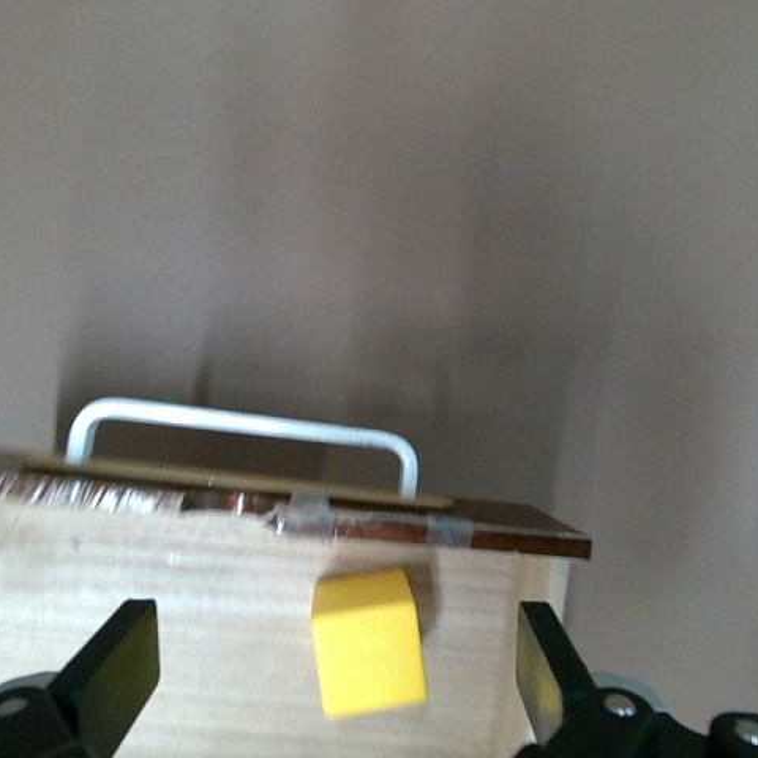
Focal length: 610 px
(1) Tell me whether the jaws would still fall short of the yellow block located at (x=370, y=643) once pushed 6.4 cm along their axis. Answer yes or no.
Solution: yes
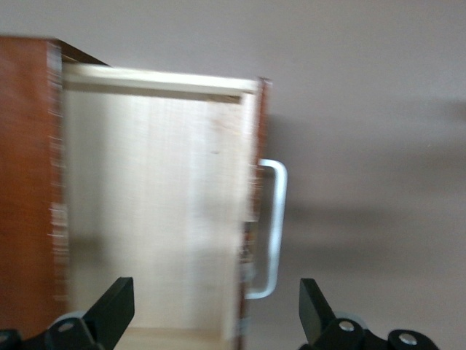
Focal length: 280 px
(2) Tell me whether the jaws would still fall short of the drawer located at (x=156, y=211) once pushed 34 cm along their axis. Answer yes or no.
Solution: no
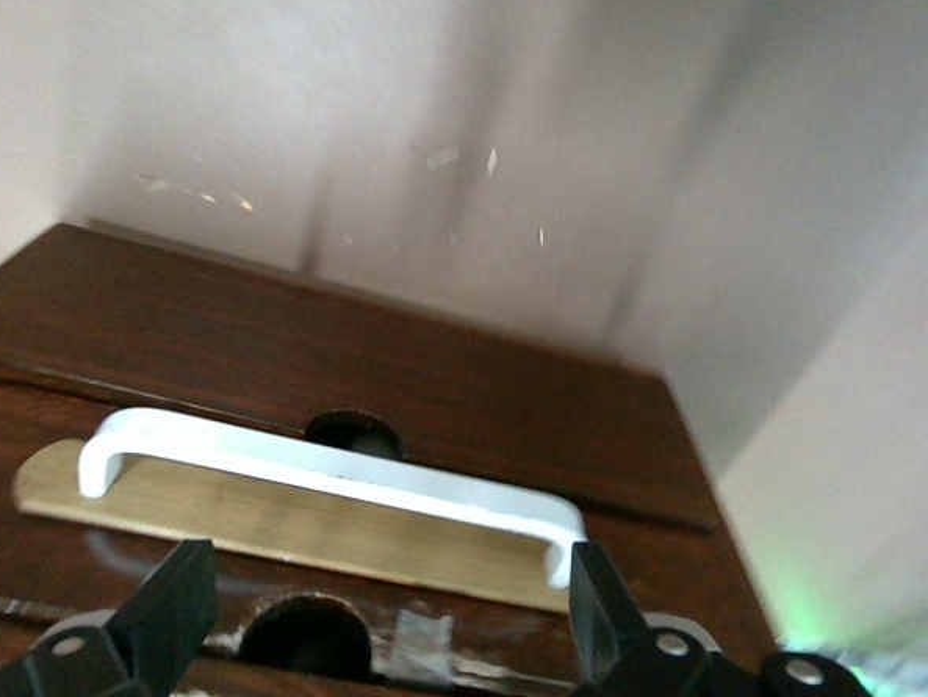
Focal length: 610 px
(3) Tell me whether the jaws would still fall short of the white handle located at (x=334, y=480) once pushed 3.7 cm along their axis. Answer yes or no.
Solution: no
